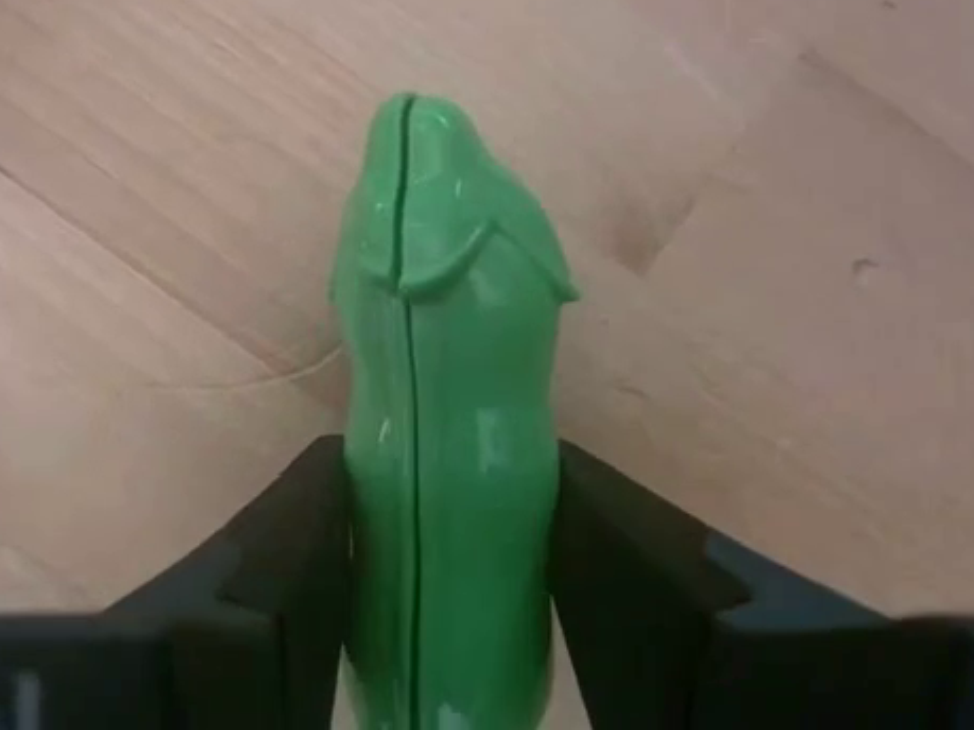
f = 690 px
State the gripper-frame displacement from the fingertips to the green cucumber at <444, 410>. Answer in a sentence.
Answer:
The end effector reaches the green cucumber at <444, 410> with its fingertips after moving 0.003 m left, 0.016 m up and 0.016 m back.
